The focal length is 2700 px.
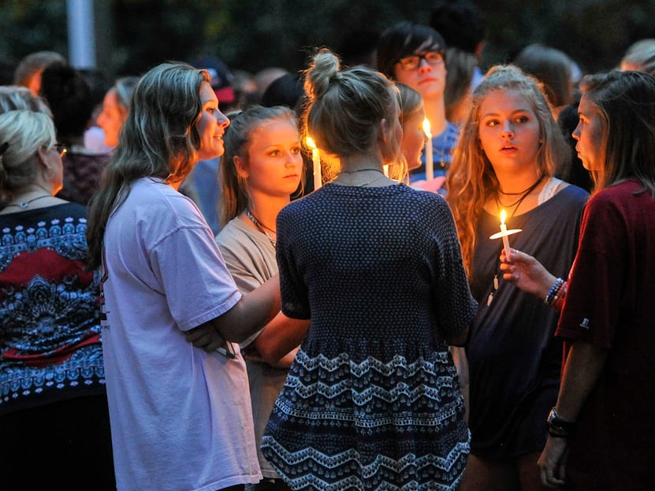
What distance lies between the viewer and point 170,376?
27.7 feet

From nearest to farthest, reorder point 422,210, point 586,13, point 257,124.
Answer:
point 422,210, point 257,124, point 586,13

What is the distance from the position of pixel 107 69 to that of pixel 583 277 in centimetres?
3118

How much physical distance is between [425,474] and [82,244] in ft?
6.75

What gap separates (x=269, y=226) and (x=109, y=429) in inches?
36.2

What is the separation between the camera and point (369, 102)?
7934 millimetres

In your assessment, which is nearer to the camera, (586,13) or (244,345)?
(244,345)

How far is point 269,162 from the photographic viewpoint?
9.20m

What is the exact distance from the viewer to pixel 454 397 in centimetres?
805

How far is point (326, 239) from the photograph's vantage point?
7.82 m

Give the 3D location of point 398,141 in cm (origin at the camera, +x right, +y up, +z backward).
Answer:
(21, 31, -818)

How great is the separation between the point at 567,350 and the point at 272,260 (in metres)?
1.30

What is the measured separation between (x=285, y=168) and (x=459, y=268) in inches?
55.3

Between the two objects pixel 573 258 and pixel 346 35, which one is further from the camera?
pixel 346 35

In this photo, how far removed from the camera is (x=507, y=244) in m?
8.69

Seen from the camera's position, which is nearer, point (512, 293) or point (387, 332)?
point (387, 332)

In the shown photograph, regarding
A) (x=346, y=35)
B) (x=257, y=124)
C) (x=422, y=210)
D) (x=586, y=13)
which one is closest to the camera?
(x=422, y=210)

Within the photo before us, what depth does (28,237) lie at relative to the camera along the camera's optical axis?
9.42 metres

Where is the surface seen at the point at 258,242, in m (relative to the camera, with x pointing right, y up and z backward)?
(-0.24, 0.01, -9.34)

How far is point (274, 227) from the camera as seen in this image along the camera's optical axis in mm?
9397

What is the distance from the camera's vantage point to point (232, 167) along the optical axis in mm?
9509

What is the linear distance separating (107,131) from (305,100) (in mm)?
6646

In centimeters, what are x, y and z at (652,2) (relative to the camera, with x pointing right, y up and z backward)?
(540, 404, -4512)
